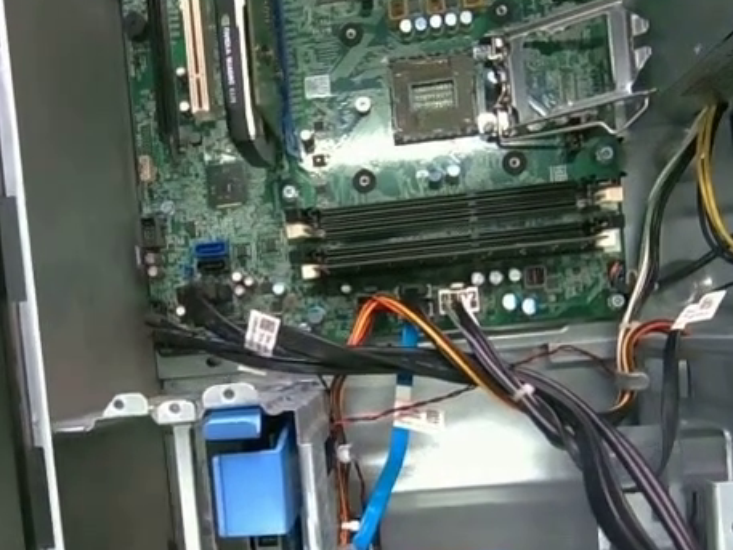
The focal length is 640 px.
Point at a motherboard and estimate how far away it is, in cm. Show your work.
Location: (352, 140)
Opposite edges: (138, 159), (623, 159)
Span in pixels = 623 - 138 = 485 px
Physical span: about 24.6 cm
Depth = focal length * physical span / span in pixels = 640 * 24.6 / 485 = 32.5 cm
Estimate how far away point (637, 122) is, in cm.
31.4
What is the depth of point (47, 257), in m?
0.23
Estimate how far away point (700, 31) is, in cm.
23.9
